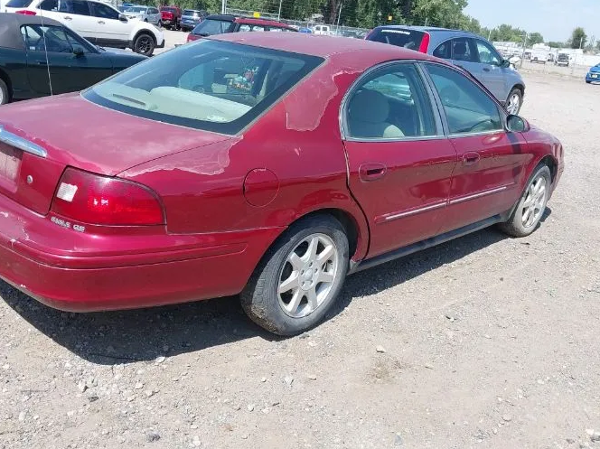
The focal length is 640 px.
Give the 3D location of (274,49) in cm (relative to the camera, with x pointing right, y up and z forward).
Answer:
(-16, 108, 392)

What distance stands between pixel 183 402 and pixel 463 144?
2606 millimetres

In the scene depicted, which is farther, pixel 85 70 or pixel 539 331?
pixel 85 70

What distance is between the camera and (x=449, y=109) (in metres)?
4.48

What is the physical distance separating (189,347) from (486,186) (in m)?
2.58

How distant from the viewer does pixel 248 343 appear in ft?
11.7

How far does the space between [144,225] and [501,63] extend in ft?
38.0

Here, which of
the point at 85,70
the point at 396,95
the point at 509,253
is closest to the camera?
the point at 396,95

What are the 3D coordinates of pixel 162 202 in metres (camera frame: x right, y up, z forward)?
(-0.61, 0.10, 2.82)

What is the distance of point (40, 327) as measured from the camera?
3469mm

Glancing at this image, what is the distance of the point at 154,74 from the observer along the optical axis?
3.95 m

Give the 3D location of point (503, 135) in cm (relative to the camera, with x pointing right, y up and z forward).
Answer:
(158, 69, 496)

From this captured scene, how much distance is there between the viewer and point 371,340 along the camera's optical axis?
3.76m

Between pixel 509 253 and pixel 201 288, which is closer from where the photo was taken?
pixel 201 288

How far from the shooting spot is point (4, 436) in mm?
2658

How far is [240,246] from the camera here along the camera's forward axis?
314cm

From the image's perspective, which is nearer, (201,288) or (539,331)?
(201,288)

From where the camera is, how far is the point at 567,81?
32.9 m

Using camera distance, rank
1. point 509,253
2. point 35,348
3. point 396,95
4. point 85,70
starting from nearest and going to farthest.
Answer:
1. point 35,348
2. point 396,95
3. point 509,253
4. point 85,70

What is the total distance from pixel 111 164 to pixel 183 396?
1135 millimetres

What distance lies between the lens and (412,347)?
3.73 m

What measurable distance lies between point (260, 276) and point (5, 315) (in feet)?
4.71

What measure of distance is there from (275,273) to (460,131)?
192cm
